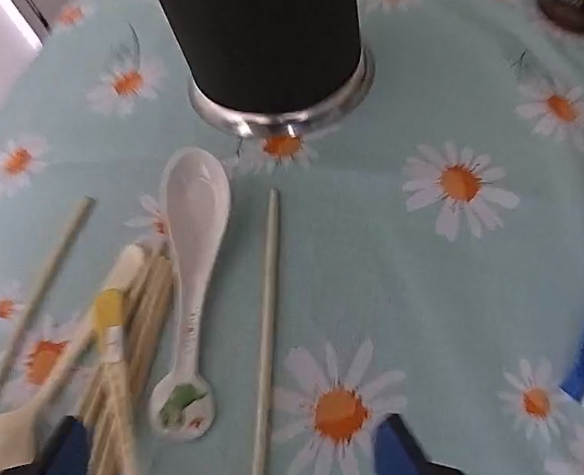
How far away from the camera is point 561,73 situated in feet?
0.950

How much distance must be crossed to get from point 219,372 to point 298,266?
0.067 metres

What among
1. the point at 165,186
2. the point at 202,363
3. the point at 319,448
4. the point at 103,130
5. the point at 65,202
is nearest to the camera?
the point at 319,448

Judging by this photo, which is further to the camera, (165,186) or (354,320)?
(165,186)

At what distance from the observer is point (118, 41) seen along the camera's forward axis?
0.354m

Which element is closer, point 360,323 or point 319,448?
point 319,448

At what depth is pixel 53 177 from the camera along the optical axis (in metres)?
0.295

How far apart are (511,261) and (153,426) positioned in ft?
0.664

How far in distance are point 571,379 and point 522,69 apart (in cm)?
20.9

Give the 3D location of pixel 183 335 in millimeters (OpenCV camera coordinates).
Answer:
(-55, 49, 233)

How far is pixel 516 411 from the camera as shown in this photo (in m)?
0.200

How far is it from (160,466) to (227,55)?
0.215m

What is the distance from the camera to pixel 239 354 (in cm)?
22.7

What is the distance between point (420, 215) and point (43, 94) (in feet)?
0.990

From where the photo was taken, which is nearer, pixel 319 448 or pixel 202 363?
pixel 319 448

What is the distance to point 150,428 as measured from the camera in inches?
8.42

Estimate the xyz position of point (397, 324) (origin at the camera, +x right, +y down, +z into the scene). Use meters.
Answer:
(0.052, 0.041, 0.226)

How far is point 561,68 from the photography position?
0.957 ft

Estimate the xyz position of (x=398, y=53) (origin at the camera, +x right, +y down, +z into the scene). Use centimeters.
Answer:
(7.6, -12.8, 30.8)

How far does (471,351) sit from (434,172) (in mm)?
102

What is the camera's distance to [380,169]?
0.266 m

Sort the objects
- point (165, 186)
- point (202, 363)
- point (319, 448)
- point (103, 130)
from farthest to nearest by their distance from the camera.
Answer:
1. point (103, 130)
2. point (165, 186)
3. point (202, 363)
4. point (319, 448)

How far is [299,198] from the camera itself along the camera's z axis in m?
0.263
